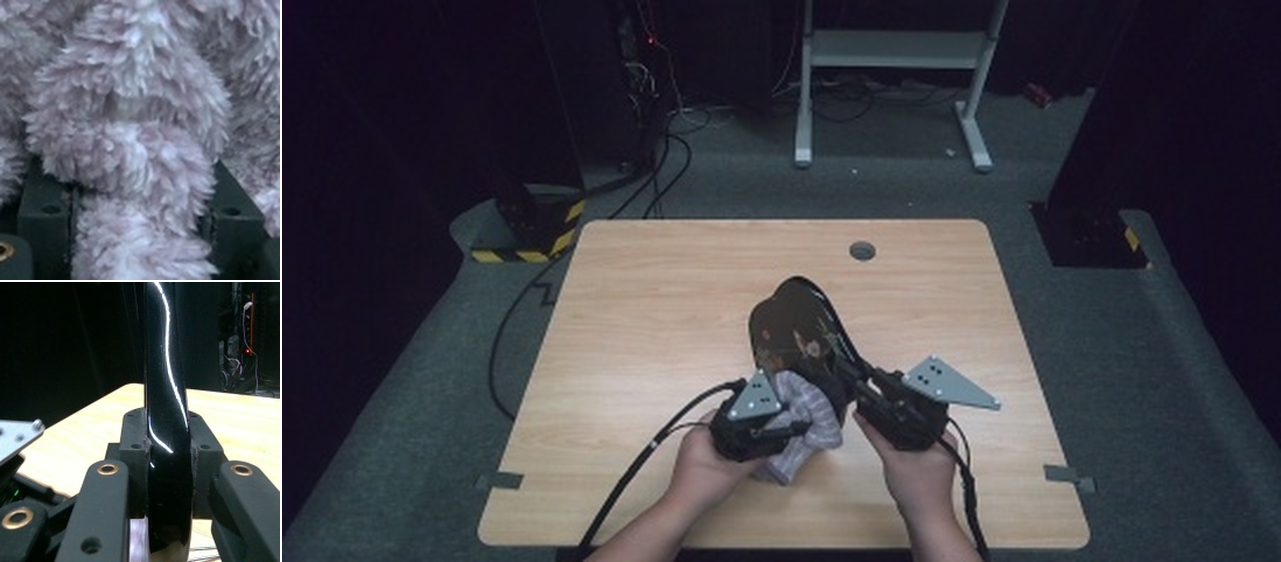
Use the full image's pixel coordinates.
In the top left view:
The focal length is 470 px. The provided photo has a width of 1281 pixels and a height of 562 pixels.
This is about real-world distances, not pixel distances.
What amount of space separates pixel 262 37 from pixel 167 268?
0.151 feet

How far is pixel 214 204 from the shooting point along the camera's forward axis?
0.083 m

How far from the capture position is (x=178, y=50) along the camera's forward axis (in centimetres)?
8.6

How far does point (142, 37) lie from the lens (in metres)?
0.083

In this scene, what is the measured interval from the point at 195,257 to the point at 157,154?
19 mm

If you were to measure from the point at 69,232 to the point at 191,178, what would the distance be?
24 mm

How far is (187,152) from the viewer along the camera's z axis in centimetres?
8.6

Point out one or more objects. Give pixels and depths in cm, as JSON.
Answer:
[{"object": "cloth", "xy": [125, 80], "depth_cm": 8.3}]

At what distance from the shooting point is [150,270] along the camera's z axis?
0.247 feet

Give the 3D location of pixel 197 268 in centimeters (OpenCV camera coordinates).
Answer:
(0.9, 2.1, 7.8)

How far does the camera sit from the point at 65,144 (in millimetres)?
85

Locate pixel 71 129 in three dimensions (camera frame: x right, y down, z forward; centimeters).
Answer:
(-1.3, -0.2, 8.5)

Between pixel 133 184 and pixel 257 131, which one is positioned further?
pixel 257 131

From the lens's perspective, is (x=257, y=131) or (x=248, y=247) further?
(x=257, y=131)

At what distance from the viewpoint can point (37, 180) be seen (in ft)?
0.285

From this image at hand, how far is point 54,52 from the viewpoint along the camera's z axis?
88 millimetres

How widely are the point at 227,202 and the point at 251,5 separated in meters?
0.036
